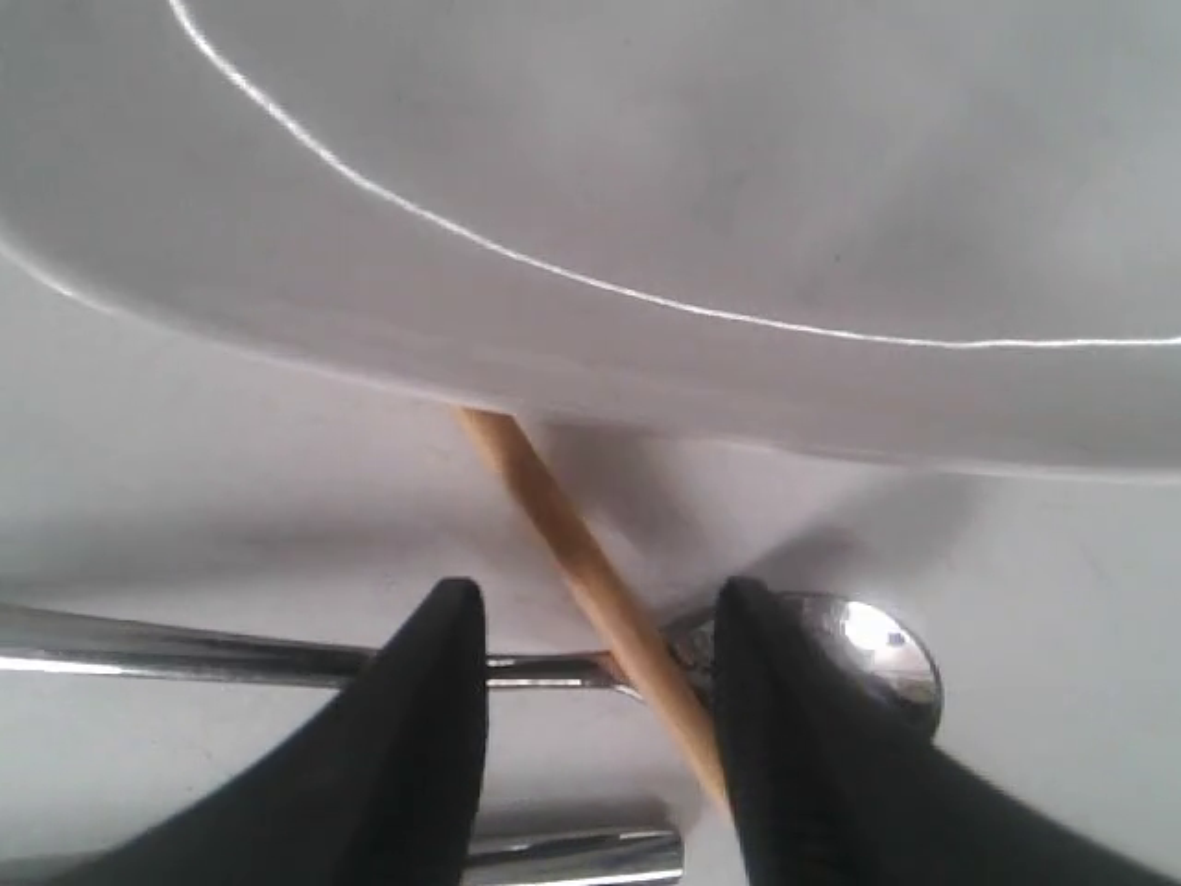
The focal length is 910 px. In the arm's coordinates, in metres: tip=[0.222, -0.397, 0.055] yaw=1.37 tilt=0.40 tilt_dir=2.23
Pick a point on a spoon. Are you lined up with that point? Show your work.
Spoon: at (868, 658)
Spot straight below the gripper: (566, 606)
Offset right in the image ≈ 0.054 m
Offset up in the image ≈ -0.014 m
Image right, in the arm's axes = (cos(yaw), sin(yaw)) = (cos(1.37), sin(1.37)) = (0.199, 0.980)
Image up, in the arm's axes = (-sin(yaw), cos(yaw)) = (-0.980, 0.199)
Move = offset right · image right + offset up · image up = 0.054 · (0.199, 0.980) + (-0.014) · (-0.980, 0.199) = (0.024, 0.050) m
New position = tip + move = (0.222, -0.397) + (0.024, 0.050) = (0.246, -0.347) m
Length of the move = √(0.024² + 0.050²) = 0.055 m
Lined up (within 0.02 m)? 0.055 ≥ 0.02, so no
